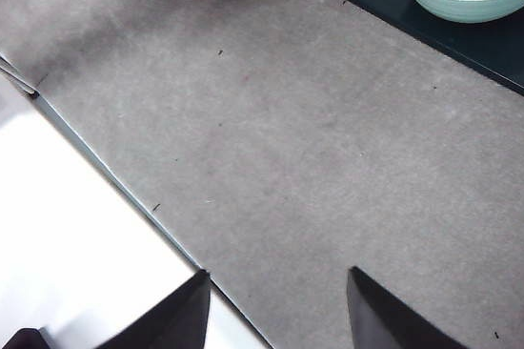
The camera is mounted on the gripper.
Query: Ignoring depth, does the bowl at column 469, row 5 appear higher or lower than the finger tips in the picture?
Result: higher
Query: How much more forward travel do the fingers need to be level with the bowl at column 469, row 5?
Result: 8.1 inches
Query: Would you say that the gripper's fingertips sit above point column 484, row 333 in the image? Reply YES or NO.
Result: YES
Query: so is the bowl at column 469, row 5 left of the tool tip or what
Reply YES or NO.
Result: NO
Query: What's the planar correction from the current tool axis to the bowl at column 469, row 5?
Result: 5.1 inches right, 3.0 inches up
